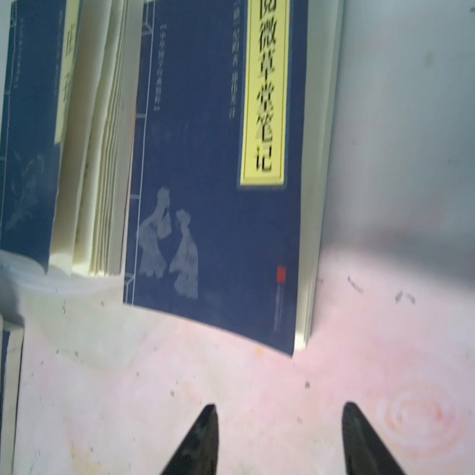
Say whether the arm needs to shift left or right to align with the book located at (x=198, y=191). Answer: left
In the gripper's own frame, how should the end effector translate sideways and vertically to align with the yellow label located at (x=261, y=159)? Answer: 9 millimetres to the left; 57 millimetres up
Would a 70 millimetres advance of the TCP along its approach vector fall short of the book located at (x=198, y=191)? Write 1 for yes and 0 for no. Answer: 1
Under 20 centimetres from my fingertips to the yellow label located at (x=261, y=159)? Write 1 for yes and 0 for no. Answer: 1
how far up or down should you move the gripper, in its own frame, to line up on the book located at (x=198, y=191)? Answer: 38 millimetres up
